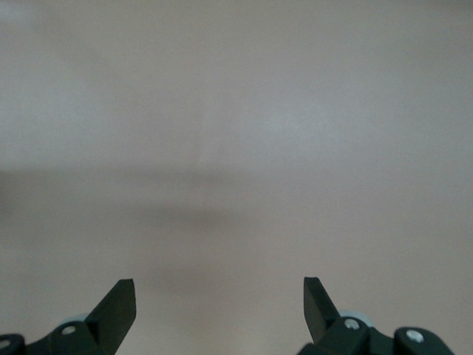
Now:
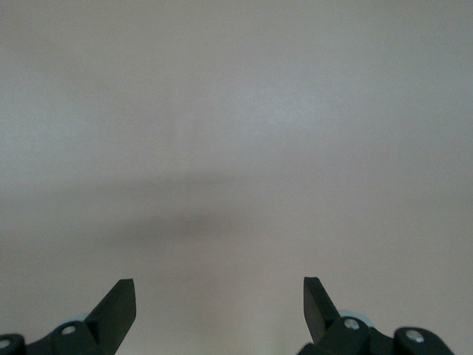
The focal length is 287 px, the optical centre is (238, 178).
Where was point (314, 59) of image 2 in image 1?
[343, 102]
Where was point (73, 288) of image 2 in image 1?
[82, 286]
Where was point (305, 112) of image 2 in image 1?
[327, 151]
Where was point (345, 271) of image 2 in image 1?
[346, 310]
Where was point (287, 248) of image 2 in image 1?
[291, 279]
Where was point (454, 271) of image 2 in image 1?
[457, 328]
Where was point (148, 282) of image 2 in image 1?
[153, 291]
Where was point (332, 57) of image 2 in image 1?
[360, 102]
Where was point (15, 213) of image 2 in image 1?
[40, 207]
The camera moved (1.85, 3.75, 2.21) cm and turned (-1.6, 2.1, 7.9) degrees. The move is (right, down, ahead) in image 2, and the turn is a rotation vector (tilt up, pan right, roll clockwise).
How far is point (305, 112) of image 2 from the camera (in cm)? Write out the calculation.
Same point in image 1: (327, 151)
Lens distortion: small
With the camera's turn undone = (327, 151) rotated by (1.6, -2.1, -7.9) degrees = (311, 132)
Parallax in y = 132 - 112 = 20 px
Pixels from centre = 132 - 178 = -46 px
Depth = (focal length * move down - pixels from centre * move ahead) / parallax = (287 * 3.75 - (-46) * 2.21) / 20 = (1076.25 - (-101.66)) / 20 = 1177.91 / 20 = 58.9 cm
